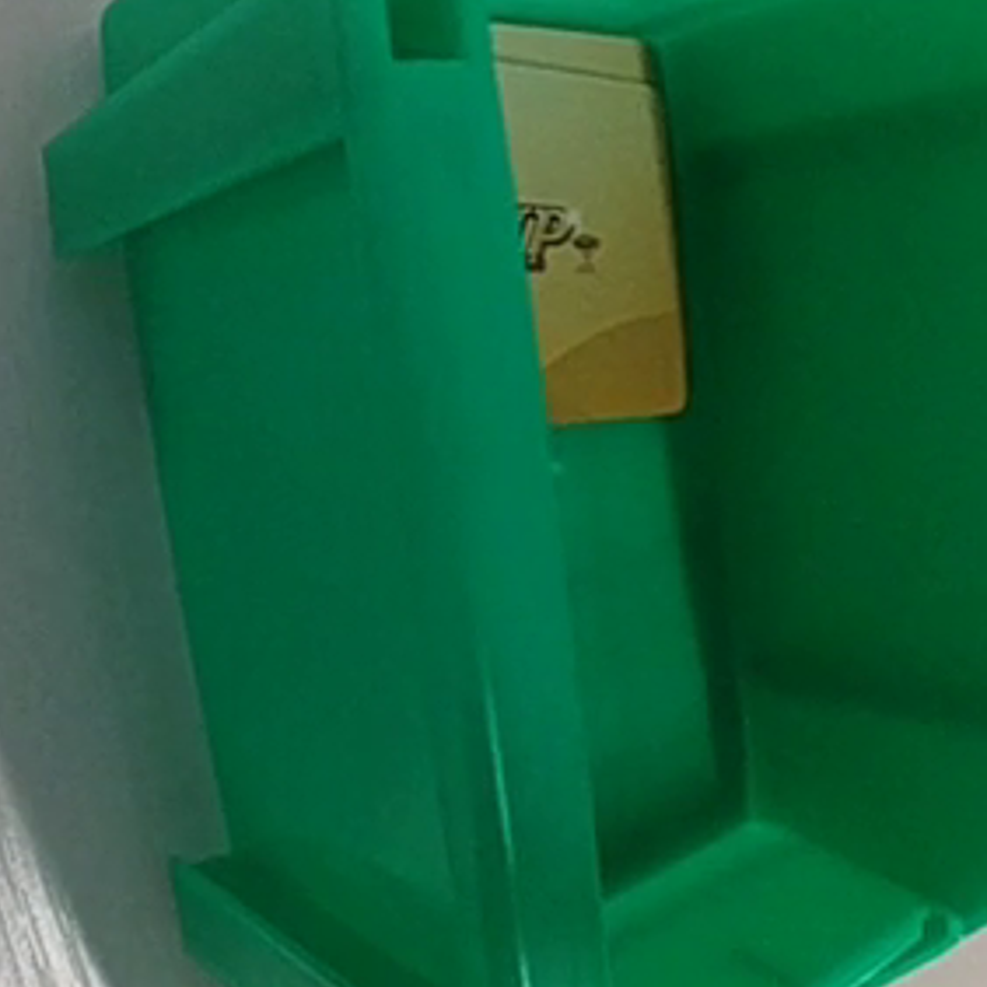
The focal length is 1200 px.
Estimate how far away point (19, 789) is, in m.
0.136
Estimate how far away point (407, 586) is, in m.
0.082
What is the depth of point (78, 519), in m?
0.141
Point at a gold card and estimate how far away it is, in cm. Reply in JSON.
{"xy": [586, 222], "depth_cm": 17.8}
